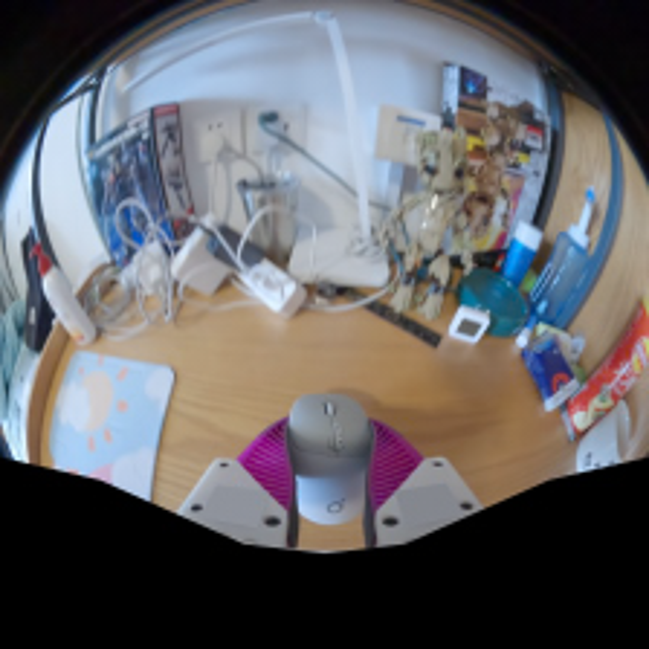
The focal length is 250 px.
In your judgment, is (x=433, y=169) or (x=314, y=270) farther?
(x=314, y=270)

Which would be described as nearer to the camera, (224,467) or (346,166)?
(224,467)

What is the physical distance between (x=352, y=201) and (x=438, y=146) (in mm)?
194

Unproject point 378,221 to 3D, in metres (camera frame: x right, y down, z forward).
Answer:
(0.079, -0.152, 0.351)

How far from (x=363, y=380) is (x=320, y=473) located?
144mm

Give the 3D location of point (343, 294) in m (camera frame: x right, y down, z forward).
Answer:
(0.024, -0.040, 0.336)

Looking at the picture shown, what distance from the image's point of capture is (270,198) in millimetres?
292

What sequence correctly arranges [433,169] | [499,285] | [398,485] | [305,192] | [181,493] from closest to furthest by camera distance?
[398,485], [181,493], [433,169], [499,285], [305,192]

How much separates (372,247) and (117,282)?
489mm

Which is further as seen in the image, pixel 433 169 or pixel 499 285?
pixel 499 285

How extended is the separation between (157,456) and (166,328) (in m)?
0.177

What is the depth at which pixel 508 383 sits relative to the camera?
246 mm

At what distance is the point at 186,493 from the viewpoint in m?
0.166

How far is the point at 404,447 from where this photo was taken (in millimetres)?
113

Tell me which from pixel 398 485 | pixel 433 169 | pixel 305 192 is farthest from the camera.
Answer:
pixel 305 192

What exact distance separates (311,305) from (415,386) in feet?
0.531

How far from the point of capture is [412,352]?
281mm

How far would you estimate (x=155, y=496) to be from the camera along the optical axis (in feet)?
0.509

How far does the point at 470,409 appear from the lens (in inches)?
8.99

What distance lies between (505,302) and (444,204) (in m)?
0.165

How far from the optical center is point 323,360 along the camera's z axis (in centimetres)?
27.3

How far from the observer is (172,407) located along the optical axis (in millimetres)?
226

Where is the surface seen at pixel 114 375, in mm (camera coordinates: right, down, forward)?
(-280, 68, 241)
